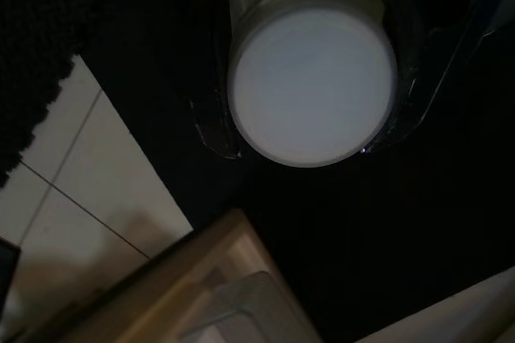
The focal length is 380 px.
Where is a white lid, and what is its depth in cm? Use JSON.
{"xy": [313, 74], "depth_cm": 7.0}
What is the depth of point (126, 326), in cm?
28.3
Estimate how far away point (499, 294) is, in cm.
65.2
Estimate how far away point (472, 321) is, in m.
0.67
